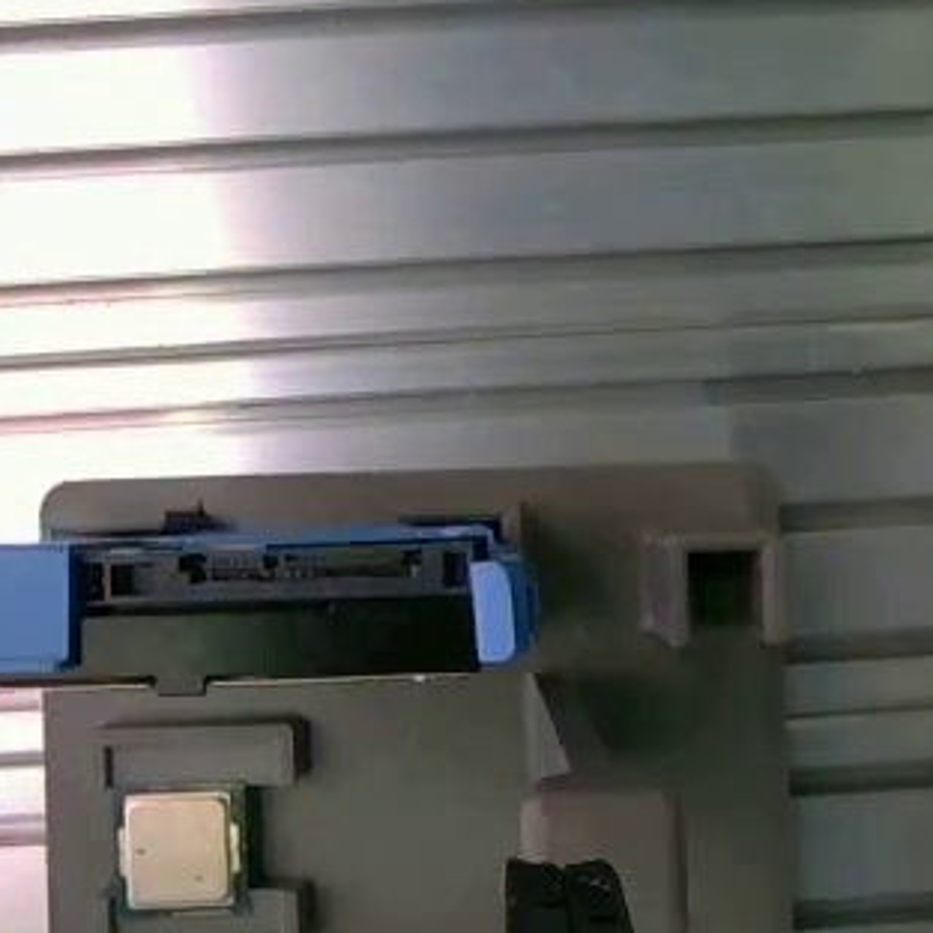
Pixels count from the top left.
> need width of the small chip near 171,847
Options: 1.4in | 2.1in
1.4in
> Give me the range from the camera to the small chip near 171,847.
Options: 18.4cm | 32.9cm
32.9cm
